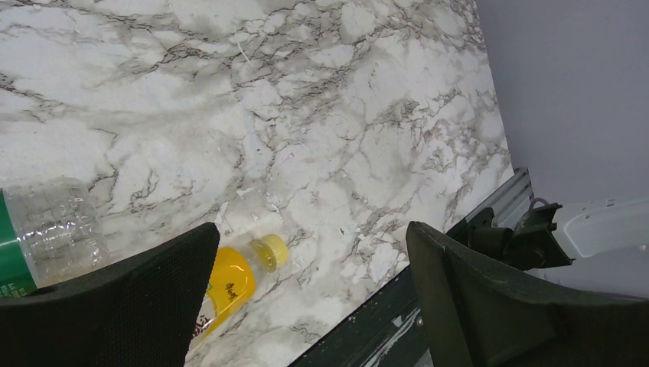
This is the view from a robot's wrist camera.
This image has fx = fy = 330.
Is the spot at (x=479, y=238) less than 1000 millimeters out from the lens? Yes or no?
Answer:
Yes.
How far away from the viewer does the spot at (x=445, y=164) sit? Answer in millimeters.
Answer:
About 542 millimeters.
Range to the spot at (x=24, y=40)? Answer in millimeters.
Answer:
About 216 millimeters.
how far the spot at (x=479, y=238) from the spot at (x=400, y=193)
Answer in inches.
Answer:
About 7.3 inches.
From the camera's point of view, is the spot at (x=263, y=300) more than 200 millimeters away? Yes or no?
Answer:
Yes.
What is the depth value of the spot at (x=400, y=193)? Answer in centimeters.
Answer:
About 45.9 centimeters.
